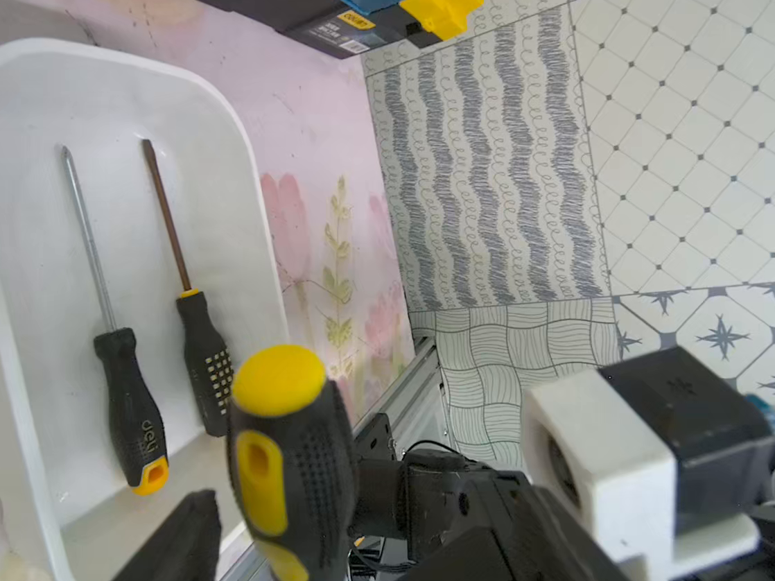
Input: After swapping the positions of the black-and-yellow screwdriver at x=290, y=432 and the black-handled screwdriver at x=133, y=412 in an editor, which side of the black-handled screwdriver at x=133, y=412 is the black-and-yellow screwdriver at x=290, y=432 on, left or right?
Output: left
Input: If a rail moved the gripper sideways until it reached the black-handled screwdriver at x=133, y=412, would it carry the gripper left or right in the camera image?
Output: left
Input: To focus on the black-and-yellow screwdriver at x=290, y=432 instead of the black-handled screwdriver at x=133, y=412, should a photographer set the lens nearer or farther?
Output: nearer
